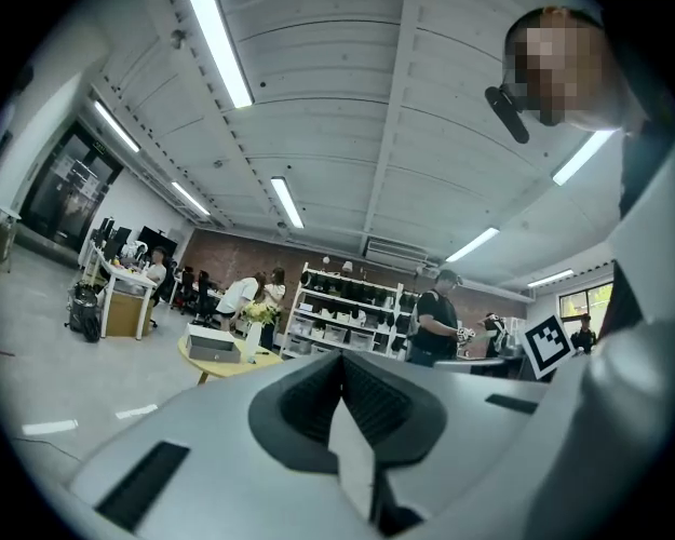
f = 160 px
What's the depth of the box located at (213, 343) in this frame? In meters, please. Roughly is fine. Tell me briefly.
The depth of the box located at (213, 343) is 0.7 m.
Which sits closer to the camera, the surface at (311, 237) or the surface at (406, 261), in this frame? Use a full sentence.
In the comparison between the surface at (311, 237) and the surface at (406, 261), the closer to the camera is the surface at (406, 261).
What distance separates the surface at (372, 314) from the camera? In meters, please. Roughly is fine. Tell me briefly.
The depth of the surface at (372, 314) is 3.1 m.
